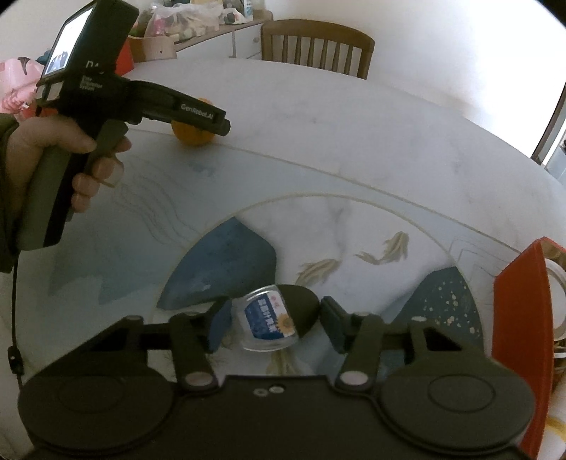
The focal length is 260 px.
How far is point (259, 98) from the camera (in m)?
0.337
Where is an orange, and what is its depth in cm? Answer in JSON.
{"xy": [191, 136], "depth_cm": 24.8}
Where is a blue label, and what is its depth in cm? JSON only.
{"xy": [260, 315], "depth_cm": 14.8}
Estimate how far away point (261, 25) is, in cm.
77.1
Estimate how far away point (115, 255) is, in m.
0.190
